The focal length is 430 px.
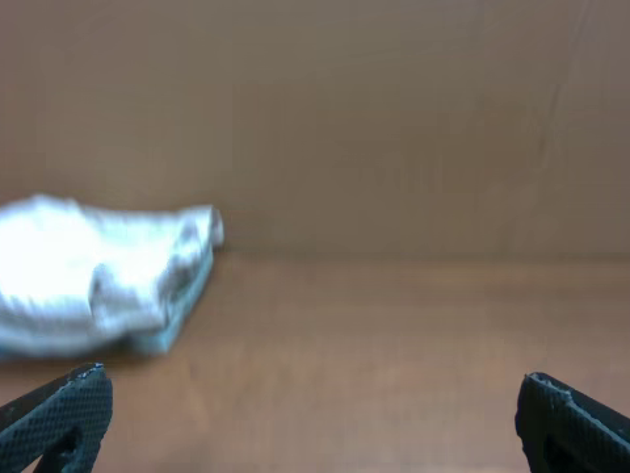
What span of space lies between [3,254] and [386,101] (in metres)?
0.463

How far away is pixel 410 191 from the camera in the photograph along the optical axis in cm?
62.3

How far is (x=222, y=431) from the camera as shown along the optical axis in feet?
1.164

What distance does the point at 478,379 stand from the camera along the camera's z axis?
0.426 m

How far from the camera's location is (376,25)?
514mm

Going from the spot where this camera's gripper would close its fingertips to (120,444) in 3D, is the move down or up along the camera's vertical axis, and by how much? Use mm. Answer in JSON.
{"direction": "down", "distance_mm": 132}

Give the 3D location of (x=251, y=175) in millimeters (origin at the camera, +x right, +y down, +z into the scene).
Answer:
(-89, -86, 602)

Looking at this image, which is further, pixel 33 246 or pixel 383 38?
pixel 383 38

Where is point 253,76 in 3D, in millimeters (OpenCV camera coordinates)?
(-77, -202, 539)

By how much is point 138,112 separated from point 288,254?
288 millimetres

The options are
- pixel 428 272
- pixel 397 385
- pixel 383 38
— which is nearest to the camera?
pixel 397 385

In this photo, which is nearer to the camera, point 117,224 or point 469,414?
point 469,414

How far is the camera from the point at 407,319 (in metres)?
0.518

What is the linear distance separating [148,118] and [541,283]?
1.953 ft

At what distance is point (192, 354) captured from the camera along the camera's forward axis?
1.448 feet

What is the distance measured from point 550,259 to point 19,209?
0.768m

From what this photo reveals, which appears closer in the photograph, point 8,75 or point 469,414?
point 469,414

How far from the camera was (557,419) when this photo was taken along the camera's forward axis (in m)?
0.080

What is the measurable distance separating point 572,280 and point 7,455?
0.709 meters

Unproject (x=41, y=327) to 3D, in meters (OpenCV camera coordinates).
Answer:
(-0.242, 0.081, 0.375)

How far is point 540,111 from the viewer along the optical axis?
0.575 meters

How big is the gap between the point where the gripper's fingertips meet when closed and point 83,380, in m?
0.047

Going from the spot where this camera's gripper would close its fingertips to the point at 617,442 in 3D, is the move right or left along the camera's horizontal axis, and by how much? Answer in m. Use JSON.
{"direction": "right", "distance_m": 0.047}

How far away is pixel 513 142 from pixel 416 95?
160 millimetres

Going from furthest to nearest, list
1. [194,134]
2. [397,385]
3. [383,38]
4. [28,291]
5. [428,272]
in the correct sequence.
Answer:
1. [428,272]
2. [194,134]
3. [383,38]
4. [397,385]
5. [28,291]

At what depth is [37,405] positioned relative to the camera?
0.072 meters

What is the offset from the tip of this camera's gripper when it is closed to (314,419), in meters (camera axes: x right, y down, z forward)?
(0.000, 0.126, 0.276)
